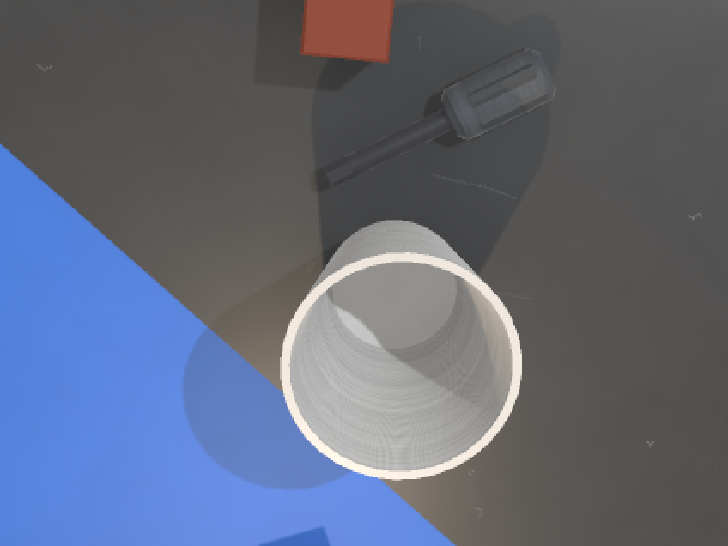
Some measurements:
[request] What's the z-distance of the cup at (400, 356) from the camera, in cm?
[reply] 46.7 centimetres
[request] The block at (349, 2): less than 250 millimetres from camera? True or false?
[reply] false
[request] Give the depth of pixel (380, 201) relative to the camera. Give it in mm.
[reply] 460 millimetres
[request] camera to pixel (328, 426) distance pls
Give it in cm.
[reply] 40.2 centimetres
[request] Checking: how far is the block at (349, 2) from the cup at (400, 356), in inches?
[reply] 5.7 inches
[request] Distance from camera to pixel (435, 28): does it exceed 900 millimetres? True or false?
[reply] false
